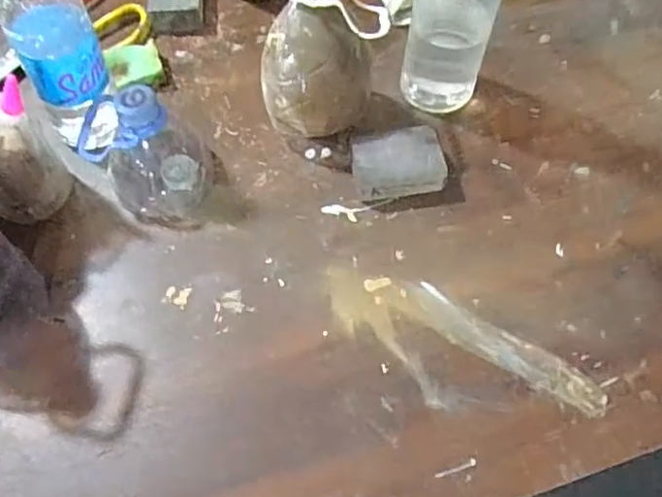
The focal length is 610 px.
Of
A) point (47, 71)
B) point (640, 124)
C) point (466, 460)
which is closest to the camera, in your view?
point (466, 460)

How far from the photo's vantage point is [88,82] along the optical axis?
1.490 feet

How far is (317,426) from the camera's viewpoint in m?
0.400

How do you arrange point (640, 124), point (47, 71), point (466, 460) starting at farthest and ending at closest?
point (640, 124) > point (47, 71) > point (466, 460)

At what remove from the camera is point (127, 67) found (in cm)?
53.5

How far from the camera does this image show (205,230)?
472mm

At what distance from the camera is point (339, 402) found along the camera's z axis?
1.342 ft

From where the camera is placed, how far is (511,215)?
0.484 m

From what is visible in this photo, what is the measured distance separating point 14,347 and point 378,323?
0.264m

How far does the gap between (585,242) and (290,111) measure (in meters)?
0.245

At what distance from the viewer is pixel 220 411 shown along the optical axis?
0.400 m

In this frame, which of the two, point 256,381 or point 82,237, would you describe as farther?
point 82,237

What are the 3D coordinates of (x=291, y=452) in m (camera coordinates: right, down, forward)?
(-0.026, 0.134, 0.390)

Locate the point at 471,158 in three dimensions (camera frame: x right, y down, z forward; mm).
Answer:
(113, -72, 508)

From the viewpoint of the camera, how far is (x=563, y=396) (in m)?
0.414

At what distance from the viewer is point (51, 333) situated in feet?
1.399

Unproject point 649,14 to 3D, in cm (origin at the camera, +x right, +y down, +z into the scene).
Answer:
(28.7, -21.1, 59.2)

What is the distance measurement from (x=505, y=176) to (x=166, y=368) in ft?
0.992

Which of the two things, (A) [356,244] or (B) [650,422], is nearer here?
(B) [650,422]

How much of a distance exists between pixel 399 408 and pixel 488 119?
10.27 inches

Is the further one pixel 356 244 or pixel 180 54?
pixel 180 54

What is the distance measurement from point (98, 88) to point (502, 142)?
0.327m

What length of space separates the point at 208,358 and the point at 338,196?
0.544 ft
